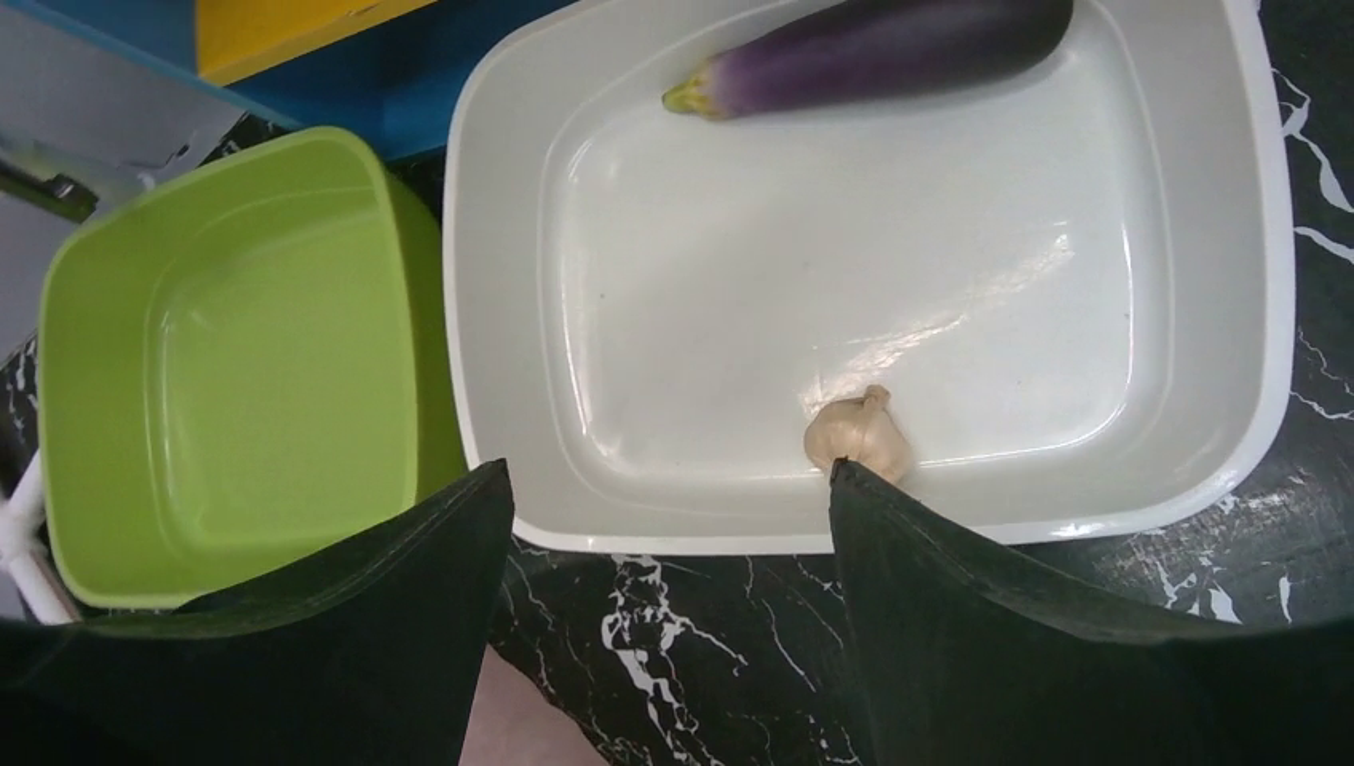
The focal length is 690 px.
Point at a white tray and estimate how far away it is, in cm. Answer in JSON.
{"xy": [1003, 248], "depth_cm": 34.0}
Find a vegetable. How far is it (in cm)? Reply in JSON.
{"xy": [853, 431], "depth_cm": 32.2}
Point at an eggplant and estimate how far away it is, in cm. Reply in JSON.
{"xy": [872, 48], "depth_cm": 32.7}
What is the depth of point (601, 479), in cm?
40.7
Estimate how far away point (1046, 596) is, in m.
0.079
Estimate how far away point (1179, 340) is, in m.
0.296
